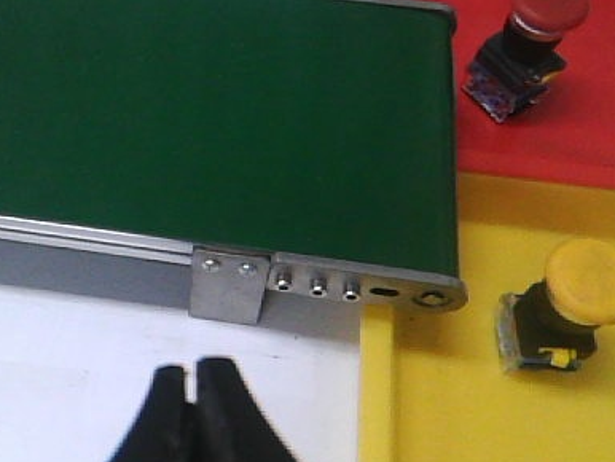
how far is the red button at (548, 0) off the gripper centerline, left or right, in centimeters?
right 17.6 centimeters
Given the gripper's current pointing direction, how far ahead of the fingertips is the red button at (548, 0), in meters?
0.298 meters
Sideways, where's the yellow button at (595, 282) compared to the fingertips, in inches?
right 6.3 inches
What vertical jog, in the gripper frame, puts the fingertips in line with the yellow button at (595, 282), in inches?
down 2.6 inches
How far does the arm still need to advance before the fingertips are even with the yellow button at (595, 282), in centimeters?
18.1 centimeters
